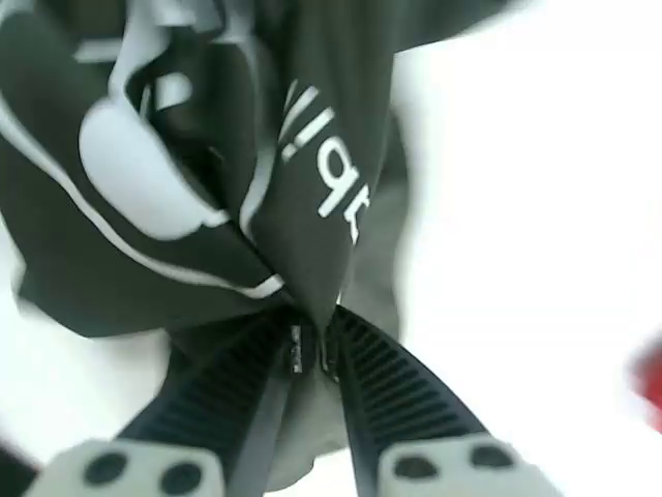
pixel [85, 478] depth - 2.7 inches.
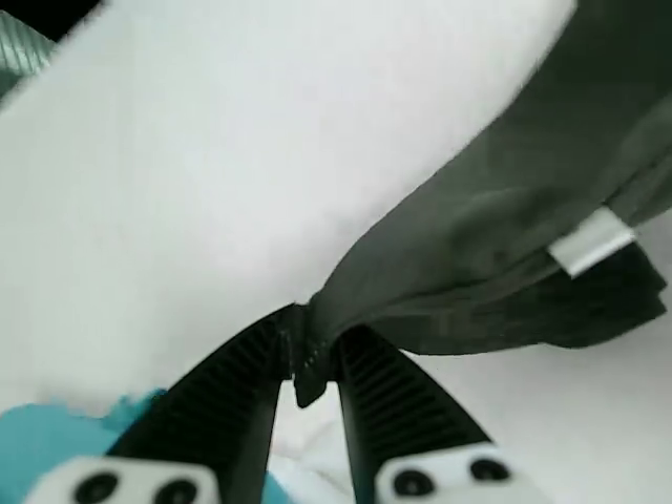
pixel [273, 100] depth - 11.6 inches.
